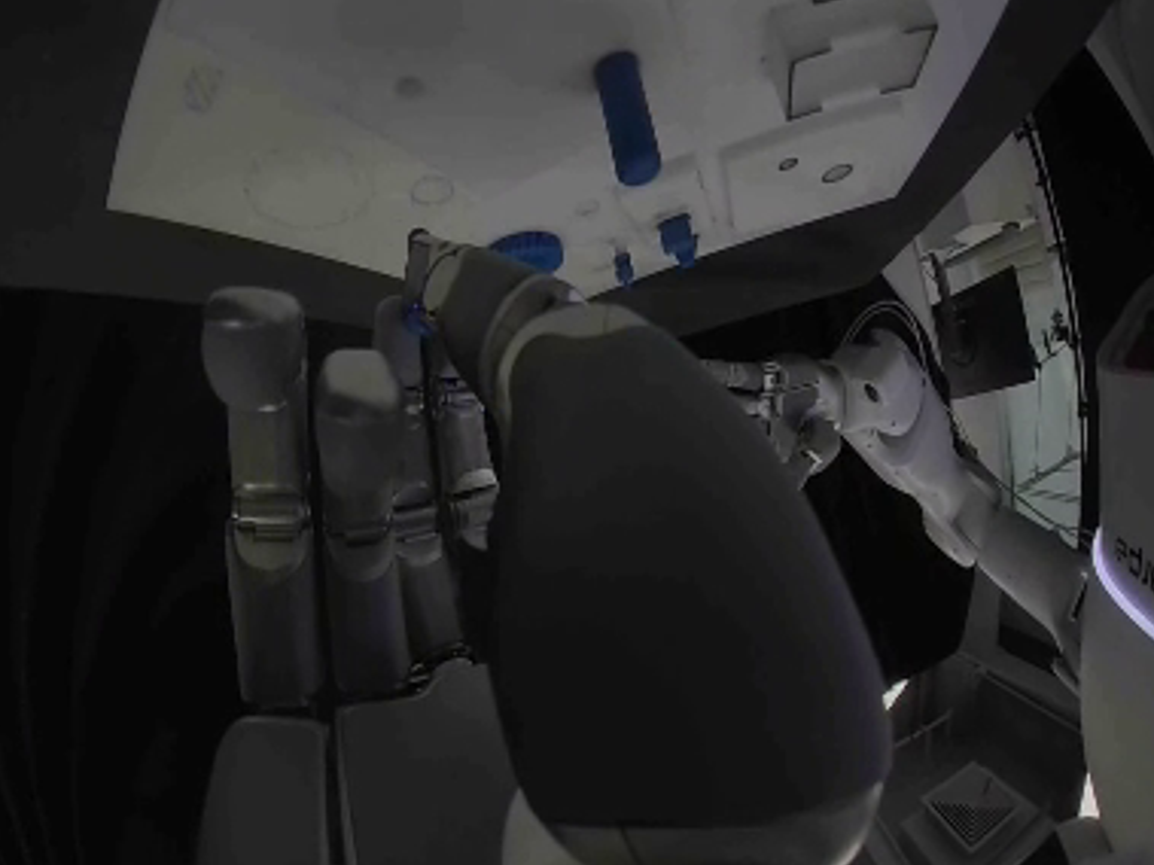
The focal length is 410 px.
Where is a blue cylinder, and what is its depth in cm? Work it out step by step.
Location: (616, 77)
Endpoints: (613, 53), (642, 184)
Span in the image = sqrt((642 - 613)^2 + (184 - 53)^2) = 134 px
Physical span: about 4.1 cm
Depth = focal length * physical span / span in the image = 410 * 4.1 / 134 = 12.5 cm
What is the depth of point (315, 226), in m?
0.194
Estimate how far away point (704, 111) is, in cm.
17.1
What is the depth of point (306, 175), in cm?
15.4
